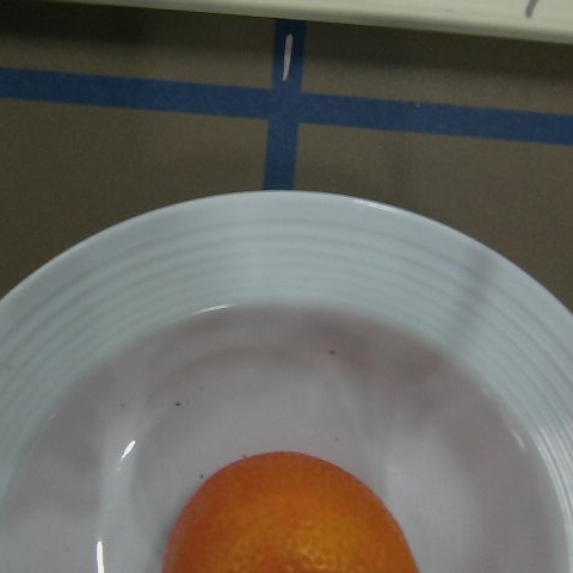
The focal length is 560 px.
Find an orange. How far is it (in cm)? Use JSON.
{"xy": [278, 512], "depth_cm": 14.2}
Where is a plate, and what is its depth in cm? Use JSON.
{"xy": [220, 328], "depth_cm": 16.1}
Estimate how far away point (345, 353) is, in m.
0.17
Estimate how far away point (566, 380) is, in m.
0.15
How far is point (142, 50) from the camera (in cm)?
18.4
